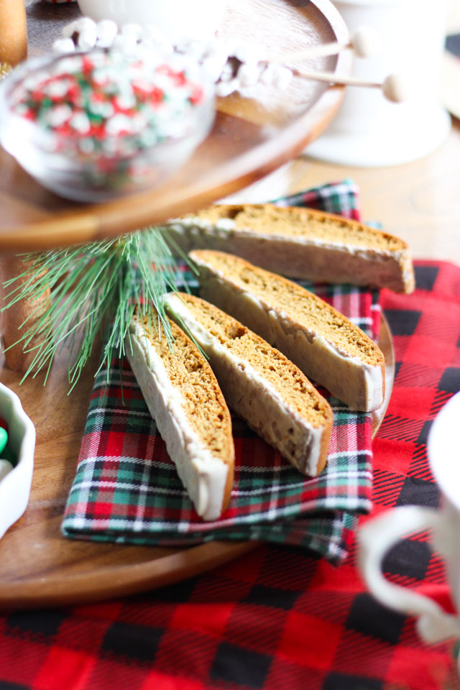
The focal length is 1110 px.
Operator: More than 30 centimeters between the camera and the biscotti slice at column 299, row 243?
Robot: Yes
Operator: Is the plaid napkin further back in the scene than the white pedestal base?
Robot: No
Operator: distance from camera to the point at column 160, row 461?
Robot: I'd estimate 46.9 centimeters.
